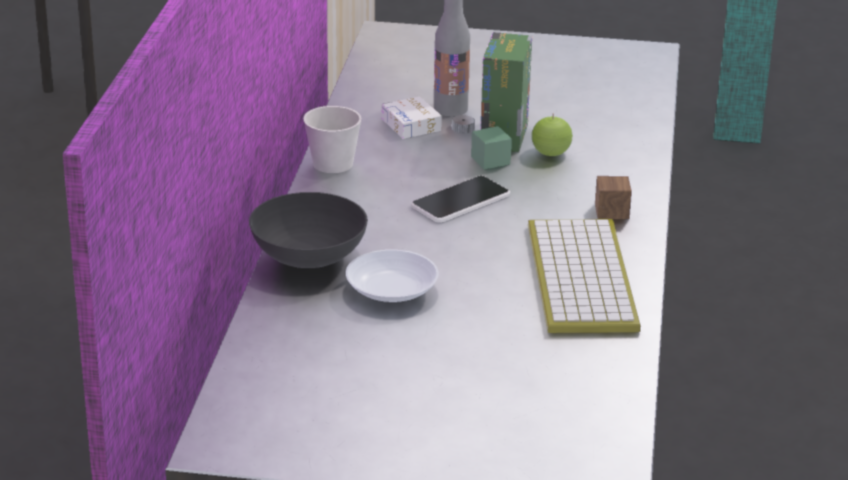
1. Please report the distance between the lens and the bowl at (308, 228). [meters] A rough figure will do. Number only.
2.8
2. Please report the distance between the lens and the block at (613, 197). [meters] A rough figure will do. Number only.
2.8
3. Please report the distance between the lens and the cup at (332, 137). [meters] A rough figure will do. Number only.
2.9
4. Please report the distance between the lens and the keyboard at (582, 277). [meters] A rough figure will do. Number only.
2.7
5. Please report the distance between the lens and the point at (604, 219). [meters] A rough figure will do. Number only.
2.8
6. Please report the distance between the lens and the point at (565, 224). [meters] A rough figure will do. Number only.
2.8
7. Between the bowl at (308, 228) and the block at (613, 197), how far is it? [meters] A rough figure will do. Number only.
0.5
